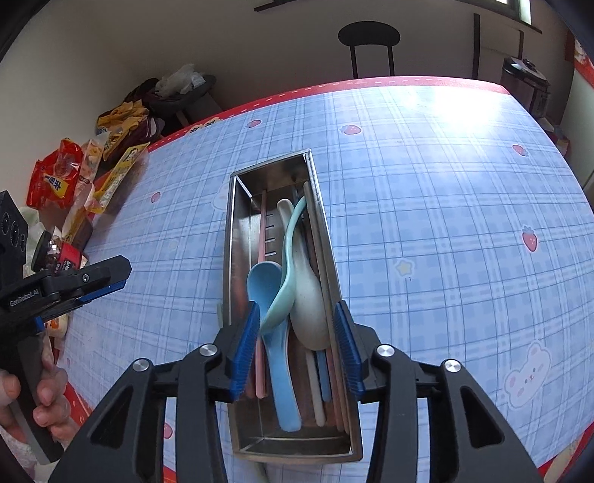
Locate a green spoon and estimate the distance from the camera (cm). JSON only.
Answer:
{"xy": [287, 260], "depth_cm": 18.7}

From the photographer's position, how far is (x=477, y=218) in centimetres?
18.7

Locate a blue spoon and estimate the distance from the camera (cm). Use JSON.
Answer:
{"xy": [276, 358], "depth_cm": 16.2}

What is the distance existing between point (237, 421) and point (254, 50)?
123.9 centimetres

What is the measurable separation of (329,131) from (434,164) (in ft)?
0.499

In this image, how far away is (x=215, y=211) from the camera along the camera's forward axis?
29.4cm

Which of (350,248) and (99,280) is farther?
(350,248)

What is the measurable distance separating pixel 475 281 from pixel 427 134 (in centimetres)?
20.4

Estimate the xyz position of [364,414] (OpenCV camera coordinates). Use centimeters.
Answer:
(5.5, 13.8, 14.3)

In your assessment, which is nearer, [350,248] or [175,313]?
[350,248]

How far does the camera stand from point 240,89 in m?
0.996

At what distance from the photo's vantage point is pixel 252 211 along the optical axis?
0.886 ft

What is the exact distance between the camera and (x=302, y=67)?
88.8 cm

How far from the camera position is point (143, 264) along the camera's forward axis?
29.6 cm

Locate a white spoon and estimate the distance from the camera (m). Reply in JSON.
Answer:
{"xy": [308, 298], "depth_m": 0.179}

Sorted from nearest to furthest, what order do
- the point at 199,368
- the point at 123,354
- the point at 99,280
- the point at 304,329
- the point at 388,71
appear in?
1. the point at 199,368
2. the point at 99,280
3. the point at 304,329
4. the point at 123,354
5. the point at 388,71

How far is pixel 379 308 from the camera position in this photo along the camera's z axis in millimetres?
182

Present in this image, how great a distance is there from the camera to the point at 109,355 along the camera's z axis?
23.8cm

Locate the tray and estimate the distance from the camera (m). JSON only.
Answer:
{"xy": [233, 230], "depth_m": 0.218}

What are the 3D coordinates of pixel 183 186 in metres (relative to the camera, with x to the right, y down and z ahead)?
(-0.190, -0.093, 0.350)

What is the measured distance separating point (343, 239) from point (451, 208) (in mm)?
122
